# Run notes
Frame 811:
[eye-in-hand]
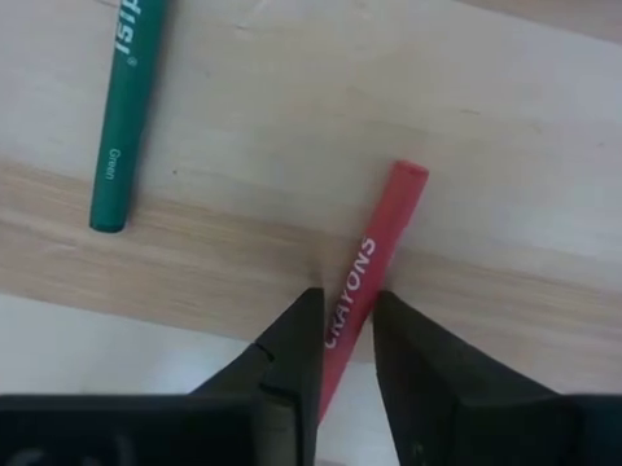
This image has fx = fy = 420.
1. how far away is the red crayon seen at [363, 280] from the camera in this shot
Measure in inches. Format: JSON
{"answer_in": 4.1}
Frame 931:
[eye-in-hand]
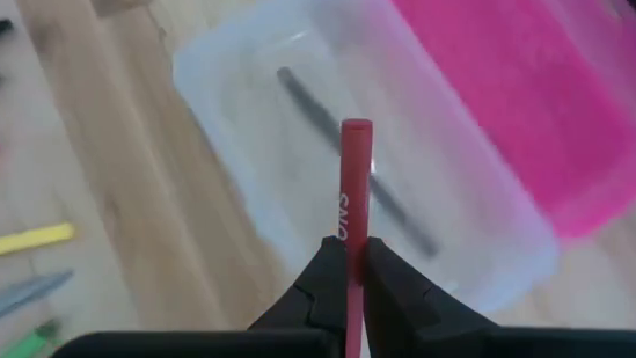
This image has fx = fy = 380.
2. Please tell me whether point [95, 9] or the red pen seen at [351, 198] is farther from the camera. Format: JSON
{"answer": "point [95, 9]"}
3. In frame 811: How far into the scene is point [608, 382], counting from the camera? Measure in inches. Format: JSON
{"answer_in": 4.7}
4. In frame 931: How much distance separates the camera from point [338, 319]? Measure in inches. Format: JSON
{"answer_in": 2.4}
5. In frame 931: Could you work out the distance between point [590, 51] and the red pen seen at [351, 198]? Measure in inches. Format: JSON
{"answer_in": 10.5}
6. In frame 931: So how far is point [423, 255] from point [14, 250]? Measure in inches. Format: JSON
{"answer_in": 9.6}
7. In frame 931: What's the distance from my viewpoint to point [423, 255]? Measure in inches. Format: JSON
{"answer_in": 9.3}
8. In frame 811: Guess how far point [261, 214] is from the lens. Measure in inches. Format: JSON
{"answer_in": 3.9}
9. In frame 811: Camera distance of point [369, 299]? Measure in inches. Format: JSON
{"answer_in": 4.1}
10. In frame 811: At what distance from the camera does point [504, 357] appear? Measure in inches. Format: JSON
{"answer_in": 4.5}
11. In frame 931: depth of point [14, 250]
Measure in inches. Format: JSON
{"answer_in": 8.4}
